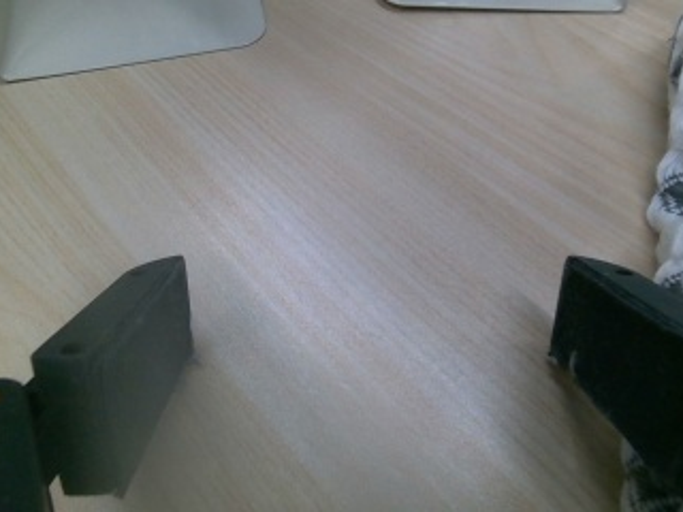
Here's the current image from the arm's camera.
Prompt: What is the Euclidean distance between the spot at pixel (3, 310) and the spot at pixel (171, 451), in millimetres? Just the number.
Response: 54

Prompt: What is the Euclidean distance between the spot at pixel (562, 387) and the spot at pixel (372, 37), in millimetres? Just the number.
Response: 120

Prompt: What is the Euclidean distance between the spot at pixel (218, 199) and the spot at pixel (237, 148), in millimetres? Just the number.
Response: 18

